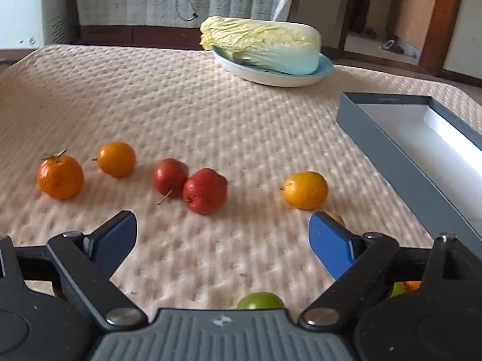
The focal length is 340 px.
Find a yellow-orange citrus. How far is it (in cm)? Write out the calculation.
Location: (305, 189)
Endpoints: (304, 171), (304, 210)
Size in pixels = 210 − 171 = 39 px
True size ≈ 3.2 cm
Distance from the camera = focal length × true size / size in pixels = 340 × 3.2 / 39 = 27.9 cm
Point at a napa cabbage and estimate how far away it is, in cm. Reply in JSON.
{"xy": [262, 45], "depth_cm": 49.6}
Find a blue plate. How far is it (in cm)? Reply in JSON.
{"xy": [278, 76], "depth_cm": 46.2}
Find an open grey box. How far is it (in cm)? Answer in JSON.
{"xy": [449, 166], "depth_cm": 34.8}
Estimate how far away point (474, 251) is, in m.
0.195
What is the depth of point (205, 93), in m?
0.446
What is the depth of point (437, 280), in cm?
6.3
